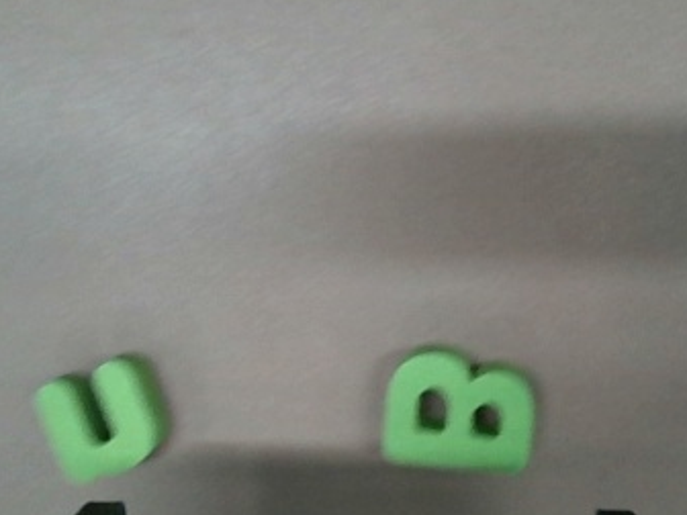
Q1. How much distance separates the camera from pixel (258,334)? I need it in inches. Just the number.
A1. 7.2

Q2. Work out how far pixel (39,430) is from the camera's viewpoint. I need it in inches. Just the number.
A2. 7.6

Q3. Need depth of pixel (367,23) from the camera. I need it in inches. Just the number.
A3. 6.7

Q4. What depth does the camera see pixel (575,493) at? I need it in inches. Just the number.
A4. 7.0

